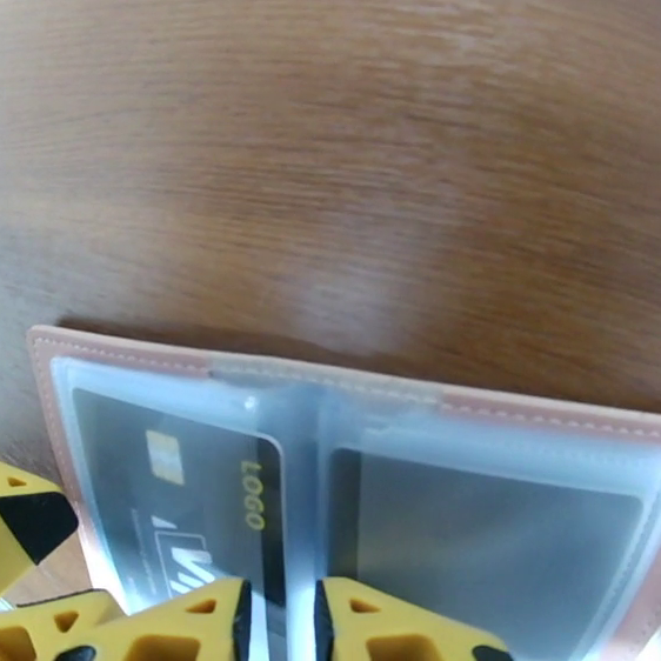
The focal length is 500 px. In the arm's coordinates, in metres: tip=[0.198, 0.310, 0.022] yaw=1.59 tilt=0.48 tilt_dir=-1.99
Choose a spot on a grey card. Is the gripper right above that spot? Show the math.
Grey card: at (485, 522)
Going straight down, the gripper lands at: (324, 559)
Gap right in the image ~ 0.030 m
Gap up in the image ~ 0.017 m
Image right, in the arm's axes = (cos(yaw), sin(yaw)) = (cos(1.59), sin(1.59)) = (-0.019, 1.000)
Image up, in the arm's axes = (-sin(yaw), cos(yaw)) = (-1.000, -0.019)
Move = gap right * image right + gap up * image up = 0.030 * (-0.019, 1.000) + 0.017 * (-1.000, -0.019) = (-0.018, 0.030) m
Target = tip + move = (0.198, 0.310) + (-0.018, 0.030) = (0.180, 0.340) m
Length of the move = sqrt((-0.018)**2 + 0.030**2) = 0.035 m
Lined up (within 0.02 m)? 0.035 >= 0.02, so no
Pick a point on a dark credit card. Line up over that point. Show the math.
Dark credit card: at (189, 499)
Going straight down, the gripper lands at: (324, 559)
Gap right in the image ~ -0.033 m
Gap up in the image ~ 0.007 m
Image right, in the arm's axes = (cos(yaw), sin(yaw)) = (cos(1.59), sin(1.59)) = (-0.019, 1.000)
Image up, in the arm's axes = (-sin(yaw), cos(yaw)) = (-1.000, -0.019)
Move = gap right * image right + gap up * image up = -0.033 * (-0.019, 1.000) + 0.007 * (-1.000, -0.019) = (-0.006, -0.033) m
Target = tip + move = (0.198, 0.310) + (-0.006, -0.033) = (0.192, 0.277) m
Length of the move = sqrt((-0.006)**2 + (-0.033)**2) = 0.034 m
Lined up before moving (within 0.02 m)? 0.034 >= 0.02, so no
